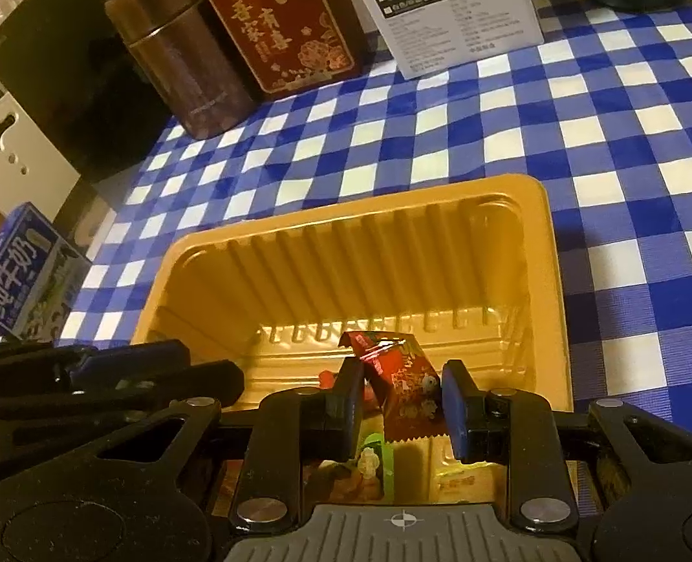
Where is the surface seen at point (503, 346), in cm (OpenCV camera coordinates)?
(7.8, 3.3, 23.1)

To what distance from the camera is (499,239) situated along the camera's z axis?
0.716 ft

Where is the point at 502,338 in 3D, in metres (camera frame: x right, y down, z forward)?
(0.078, 0.029, 0.234)

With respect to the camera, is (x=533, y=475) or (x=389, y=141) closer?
(x=533, y=475)

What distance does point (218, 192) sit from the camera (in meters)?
0.43

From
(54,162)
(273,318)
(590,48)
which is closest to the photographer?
(273,318)

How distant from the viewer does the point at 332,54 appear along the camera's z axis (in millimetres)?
438

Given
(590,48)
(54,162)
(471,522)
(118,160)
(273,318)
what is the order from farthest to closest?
(54,162)
(118,160)
(590,48)
(273,318)
(471,522)

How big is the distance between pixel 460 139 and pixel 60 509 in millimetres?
333

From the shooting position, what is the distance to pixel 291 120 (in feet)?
1.50

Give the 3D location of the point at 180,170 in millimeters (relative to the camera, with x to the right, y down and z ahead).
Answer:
(-182, -118, 498)

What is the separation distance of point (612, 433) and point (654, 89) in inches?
12.23

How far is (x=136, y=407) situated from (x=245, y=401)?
13.7 cm

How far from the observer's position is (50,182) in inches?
48.49

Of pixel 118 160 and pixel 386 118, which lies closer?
pixel 386 118

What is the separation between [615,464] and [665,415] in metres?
0.14

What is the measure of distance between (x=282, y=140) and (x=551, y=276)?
0.33 metres

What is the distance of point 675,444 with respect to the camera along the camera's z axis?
0.213 feet

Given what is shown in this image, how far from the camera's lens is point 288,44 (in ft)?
1.42

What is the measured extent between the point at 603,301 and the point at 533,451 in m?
0.17

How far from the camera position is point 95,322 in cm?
39.9

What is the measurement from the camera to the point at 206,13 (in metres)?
0.42
